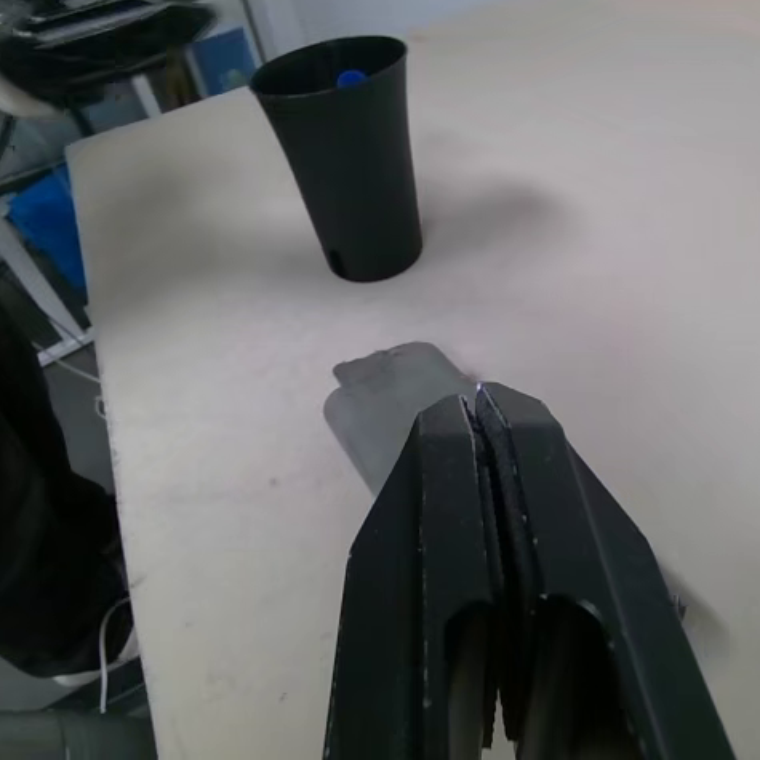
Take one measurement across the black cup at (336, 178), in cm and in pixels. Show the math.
Physical span ≈ 12.8 cm
Edges: (326, 43), (345, 279)
Apparent span = √((345 - 326)² + (279 - 43)²) = 237 px
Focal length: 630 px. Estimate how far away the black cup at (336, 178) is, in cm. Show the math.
Depth = focal length · physical span / apparent span = 630 · 12.8 / 237 = 34.0 cm
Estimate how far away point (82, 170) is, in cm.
62.5
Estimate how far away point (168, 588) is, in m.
0.246
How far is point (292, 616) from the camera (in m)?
0.227
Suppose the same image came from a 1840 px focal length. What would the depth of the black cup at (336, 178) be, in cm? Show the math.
Depth = focal length · physical span / apparent span = 1840 · 12.8 / 237 = 99.4 cm
